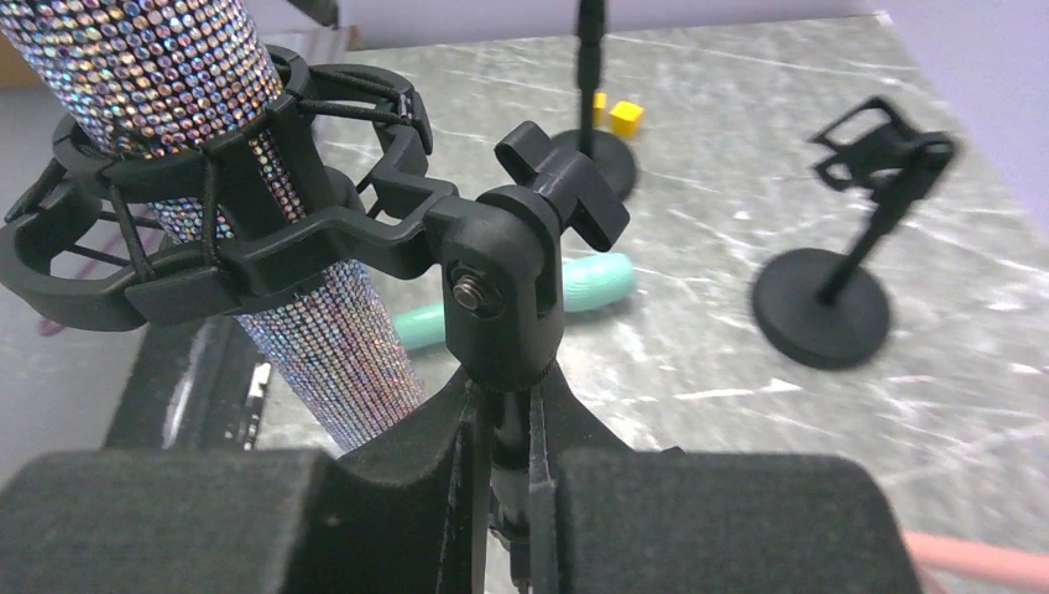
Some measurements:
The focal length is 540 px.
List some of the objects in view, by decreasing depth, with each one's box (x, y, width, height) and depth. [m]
yellow cube: [610, 101, 34, 38], 0.570 m
pink tube: [904, 532, 145, 61], 0.198 m
rhinestone microphone: [0, 0, 422, 450], 0.096 m

